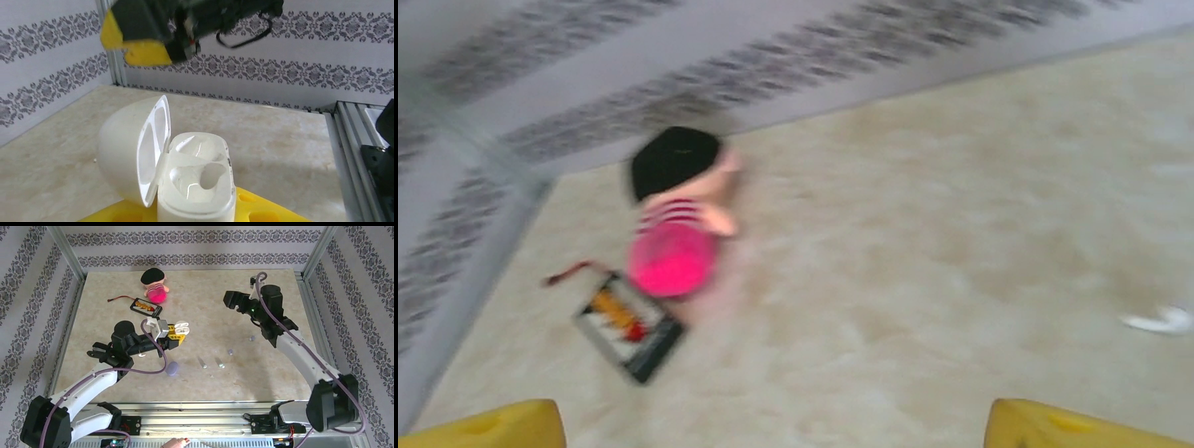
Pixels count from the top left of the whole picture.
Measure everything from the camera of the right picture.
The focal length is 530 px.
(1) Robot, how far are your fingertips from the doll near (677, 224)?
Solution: 408 millimeters away.
